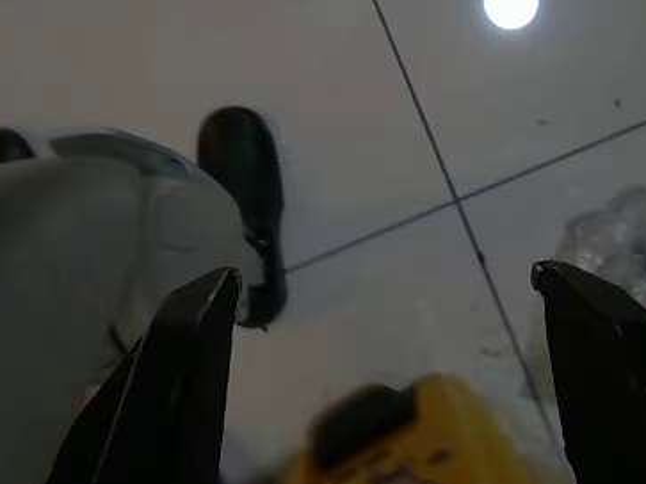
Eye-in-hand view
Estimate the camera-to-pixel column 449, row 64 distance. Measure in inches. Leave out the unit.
25.1
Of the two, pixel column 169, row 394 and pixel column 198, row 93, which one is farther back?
pixel column 198, row 93
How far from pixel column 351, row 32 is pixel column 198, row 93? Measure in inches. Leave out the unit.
5.9
